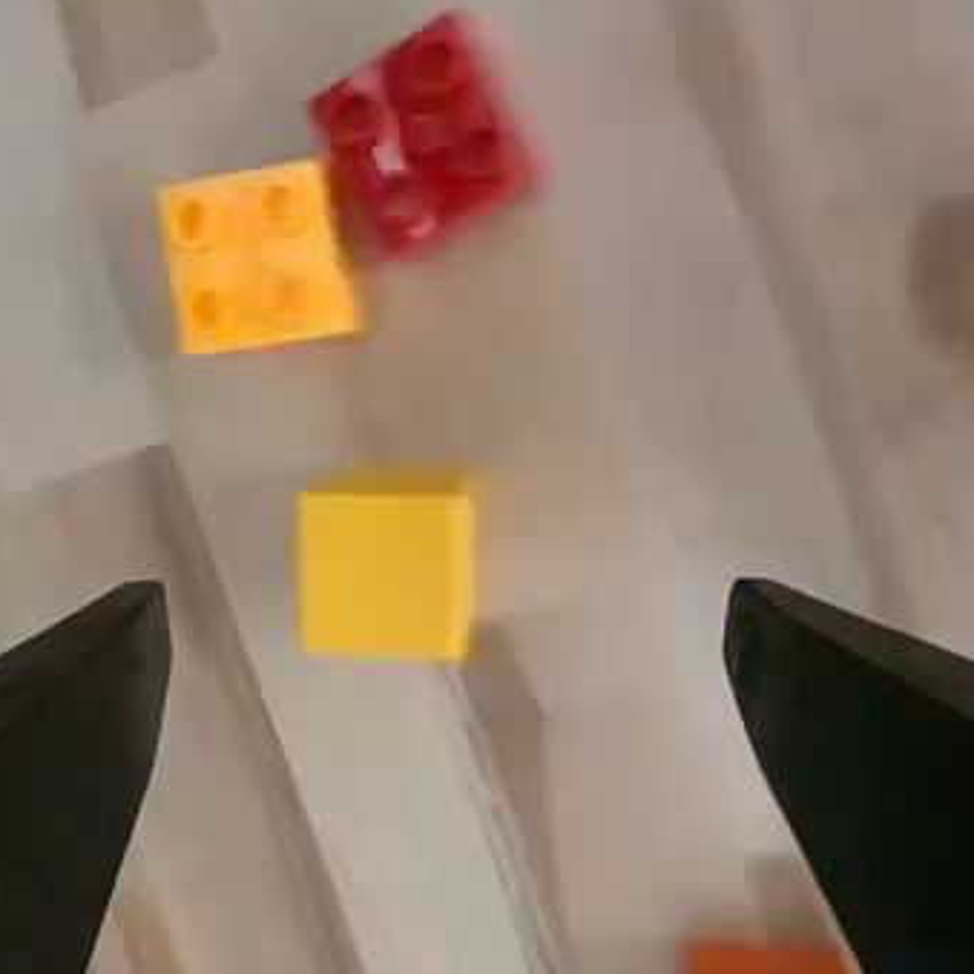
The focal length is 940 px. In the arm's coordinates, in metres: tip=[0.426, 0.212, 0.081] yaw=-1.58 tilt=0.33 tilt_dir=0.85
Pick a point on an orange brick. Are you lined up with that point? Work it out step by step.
Orange brick: at (260, 260)
Spot straight below the gripper: (525, 490)
Error right in the picture: about -0.047 m
Error up in the picture: about 0.045 m
Picture right, in the arm's axes = (cos(yaw), sin(yaw)) = (cos(-1.58), sin(-1.58)) = (-0.009, -1.000)
Picture up, in the arm's axes = (-sin(yaw), cos(yaw)) = (1.000, -0.009)
Move = error right * picture right + error up * picture up = -0.047 * (-0.009, -1.000) + 0.045 * (1.000, -0.009) = (0.045, 0.047) m
Target = tip + move = (0.426, 0.212) + (0.045, 0.047) = (0.471, 0.259) m
Length of the move = sqrt(0.045^2 + 0.047^2) = 0.065 m
Lined up (within 0.02 m)? 0.065 >= 0.02, so no
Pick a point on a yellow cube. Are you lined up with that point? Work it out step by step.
Yellow cube: at (383, 573)
Spot straight below the gripper: (525, 490)
Error right in the picture: about -0.022 m
Error up in the picture: about -0.010 m
Picture right, in the arm's axes = (cos(yaw), sin(yaw)) = (cos(-1.58), sin(-1.58)) = (-0.009, -1.000)
Picture up, in the arm's axes = (-sin(yaw), cos(yaw)) = (1.000, -0.009)
Move = error right * picture right + error up * picture up = -0.022 * (-0.009, -1.000) + (-0.010) * (1.000, -0.009) = (-0.010, 0.022) m
Target = tip + move = (0.426, 0.212) + (-0.010, 0.022) = (0.416, 0.234) m
Length of the move = sqrt((-0.010)^2 + 0.022^2) = 0.024 m
Lined up (within 0.02 m)? 0.024 >= 0.02, so no
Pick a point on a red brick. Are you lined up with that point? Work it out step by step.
Red brick: at (426, 130)
Spot straight below the gripper: (525, 490)
Error right in the picture: about -0.017 m
Error up in the picture: about 0.067 m
Picture right, in the arm's axes = (cos(yaw), sin(yaw)) = (cos(-1.58), sin(-1.58)) = (-0.009, -1.000)
Picture up, in the arm's axes = (-sin(yaw), cos(yaw)) = (1.000, -0.009)
Move = error right * picture right + error up * picture up = -0.017 * (-0.009, -1.000) + 0.067 * (1.000, -0.009) = (0.067, 0.016) m
Target = tip + move = (0.426, 0.212) + (0.067, 0.016) = (0.493, 0.228) m
Length of the move = sqrt(0.067^2 + 0.016^2) = 0.069 m
Lined up (within 0.02 m)? 0.069 >= 0.02, so no
